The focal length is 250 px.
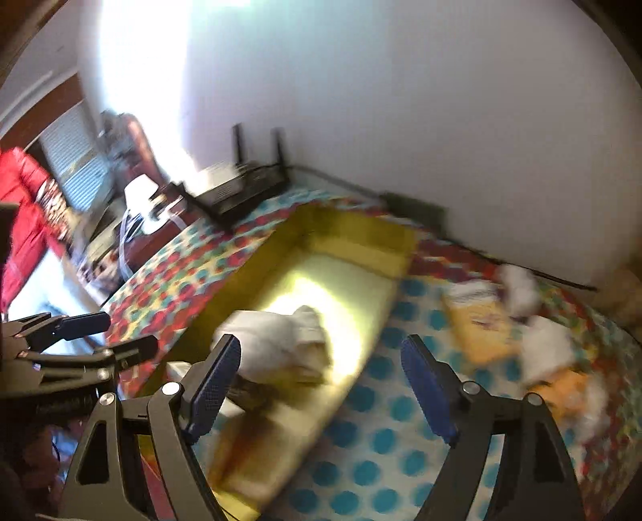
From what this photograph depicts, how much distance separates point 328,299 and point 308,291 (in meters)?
0.024

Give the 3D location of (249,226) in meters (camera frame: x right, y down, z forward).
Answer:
(-0.122, -0.069, 0.358)

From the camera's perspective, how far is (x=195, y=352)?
8.03 inches

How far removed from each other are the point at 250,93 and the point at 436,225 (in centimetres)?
36.1

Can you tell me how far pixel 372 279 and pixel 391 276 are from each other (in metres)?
0.022

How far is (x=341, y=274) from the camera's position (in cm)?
27.1

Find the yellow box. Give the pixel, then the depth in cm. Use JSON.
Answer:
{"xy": [480, 324], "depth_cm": 18.5}

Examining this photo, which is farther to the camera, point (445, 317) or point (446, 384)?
point (445, 317)

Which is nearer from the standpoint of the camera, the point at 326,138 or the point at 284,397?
the point at 284,397

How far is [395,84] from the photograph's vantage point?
21.2cm

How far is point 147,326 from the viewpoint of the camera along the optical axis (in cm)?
25.7

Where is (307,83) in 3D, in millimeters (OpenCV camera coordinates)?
(-30, -256, 262)

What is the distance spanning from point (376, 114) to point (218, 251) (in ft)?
0.937

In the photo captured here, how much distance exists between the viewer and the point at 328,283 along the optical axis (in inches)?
10.49

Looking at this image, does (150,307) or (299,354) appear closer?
(299,354)

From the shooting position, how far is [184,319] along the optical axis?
0.851 ft

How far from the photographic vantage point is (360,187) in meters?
0.340

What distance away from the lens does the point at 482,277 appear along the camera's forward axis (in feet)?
0.802
